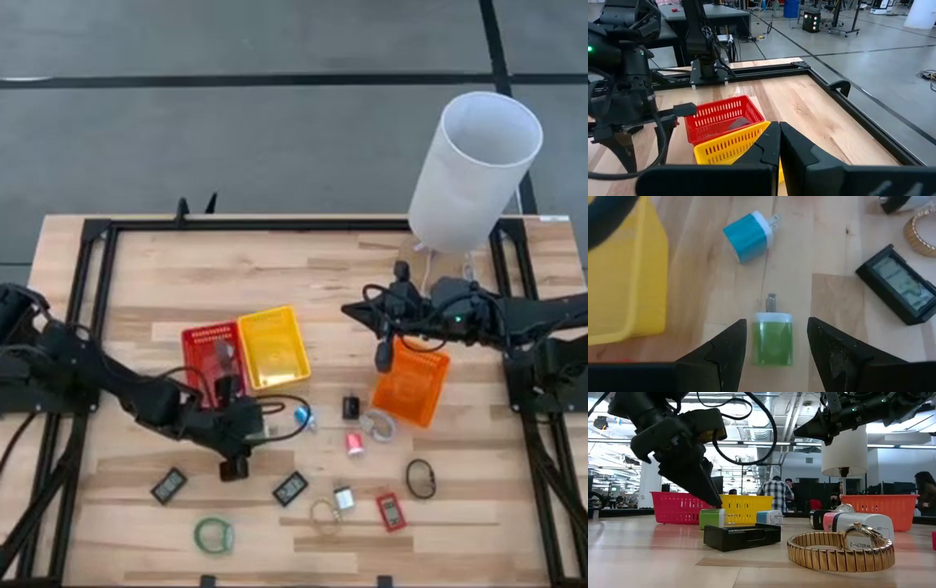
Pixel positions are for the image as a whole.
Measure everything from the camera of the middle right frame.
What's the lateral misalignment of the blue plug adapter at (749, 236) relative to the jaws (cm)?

2.1 cm left, roughly.

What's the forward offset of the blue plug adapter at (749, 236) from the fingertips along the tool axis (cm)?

Around 5.1 cm forward.

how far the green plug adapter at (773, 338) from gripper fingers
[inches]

Something like 0.4 in.

